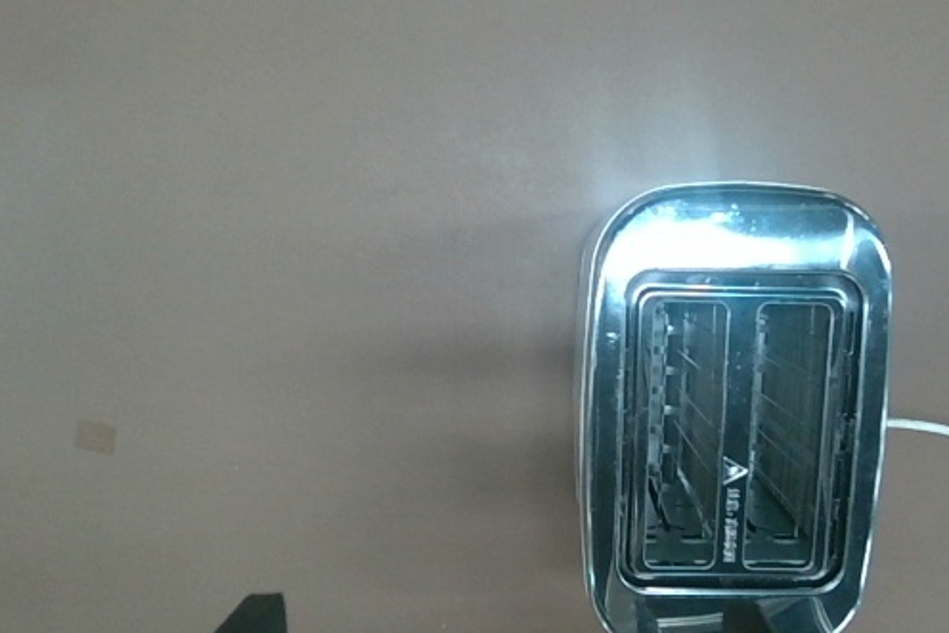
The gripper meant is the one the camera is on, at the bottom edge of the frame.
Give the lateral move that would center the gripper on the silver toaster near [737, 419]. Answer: Right 0.104 meters.
